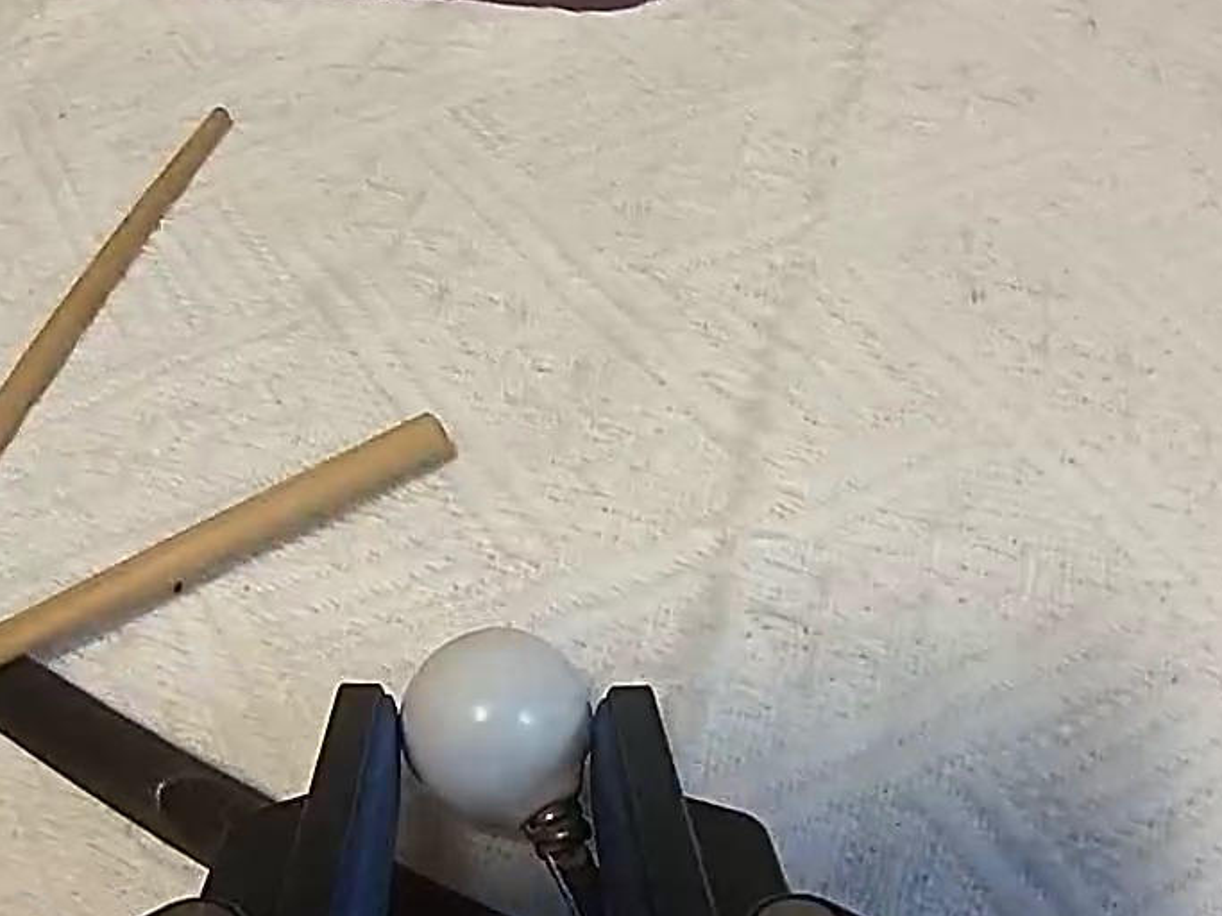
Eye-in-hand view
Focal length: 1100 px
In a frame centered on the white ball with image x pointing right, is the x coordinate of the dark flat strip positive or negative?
Negative
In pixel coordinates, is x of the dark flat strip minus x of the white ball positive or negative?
Negative
